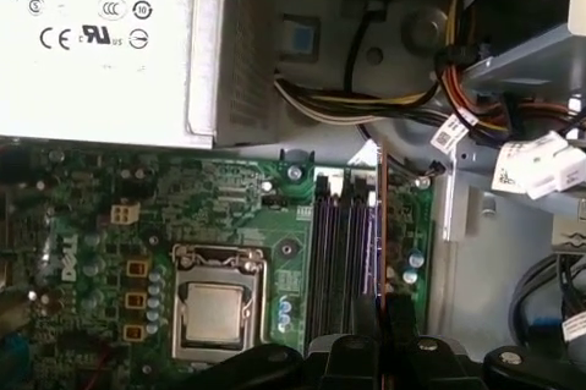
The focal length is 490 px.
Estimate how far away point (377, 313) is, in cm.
14.7
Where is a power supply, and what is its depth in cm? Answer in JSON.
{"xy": [113, 9], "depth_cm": 12.5}
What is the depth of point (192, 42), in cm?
12.6
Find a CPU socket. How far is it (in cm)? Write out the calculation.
Pixel: (218, 280)
Endpoints: (175, 303), (263, 303)
Apparent span = 263 - 175 = 88 px
Physical span ≈ 4.9 cm
Distance from the camera = focal length · physical span / apparent span = 490 · 4.9 / 88 = 27.3 cm
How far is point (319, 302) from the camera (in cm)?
27.2
